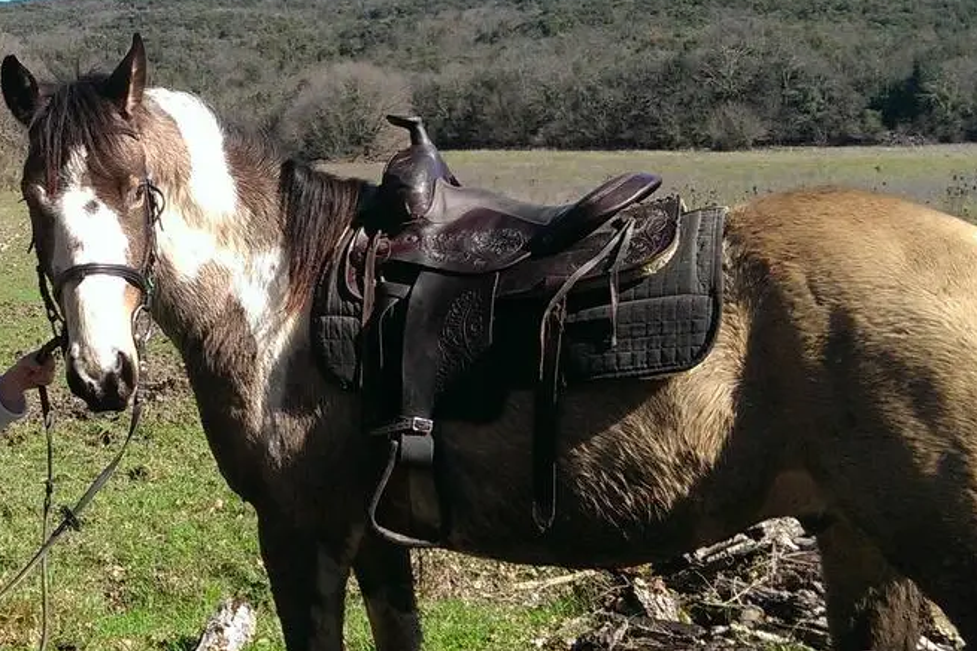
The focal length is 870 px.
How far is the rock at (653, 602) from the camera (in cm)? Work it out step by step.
Edge pixels: (642, 578), (669, 622)
Physical size ≈ 24.8 cm
Size in pixels = sqrt((669 - 642)^2 + (622 - 578)^2) = 52 px
Distance = focal length * physical size / size in pixels = 870 * 24.8 / 52 = 414.9 cm
